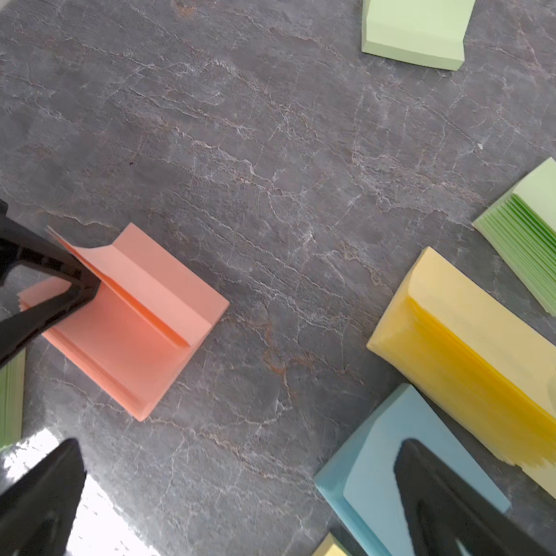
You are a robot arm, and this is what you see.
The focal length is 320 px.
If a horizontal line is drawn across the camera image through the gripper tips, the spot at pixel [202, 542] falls below it.
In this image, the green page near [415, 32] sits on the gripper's right.
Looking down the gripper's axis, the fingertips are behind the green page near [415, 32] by 0.242 metres.
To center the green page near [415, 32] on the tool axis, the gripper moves 0.135 metres to the right and 0.135 metres up.
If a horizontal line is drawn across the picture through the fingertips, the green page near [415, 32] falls above it.
